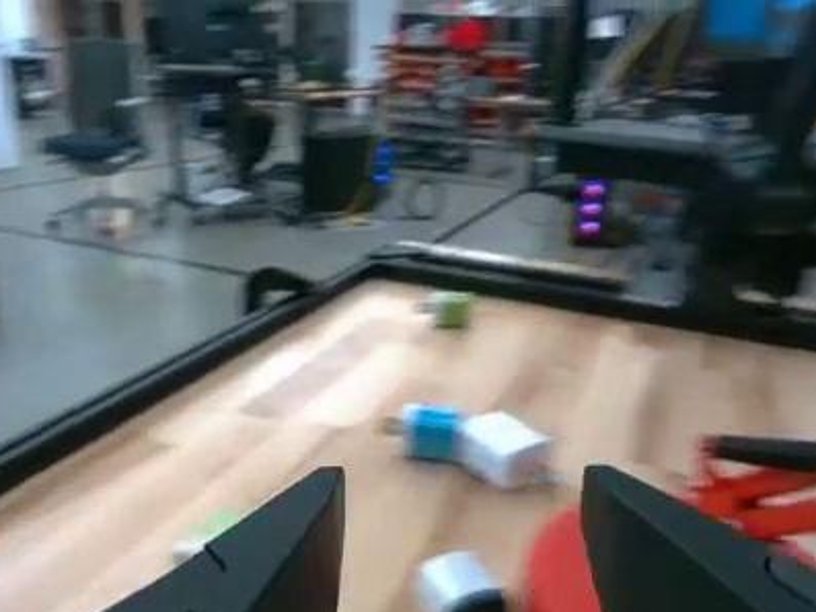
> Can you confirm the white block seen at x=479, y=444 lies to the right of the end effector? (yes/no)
yes
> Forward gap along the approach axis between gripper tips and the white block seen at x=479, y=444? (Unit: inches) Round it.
10 in
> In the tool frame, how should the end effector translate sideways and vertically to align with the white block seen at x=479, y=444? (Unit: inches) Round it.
1 in to the right, 5 in down
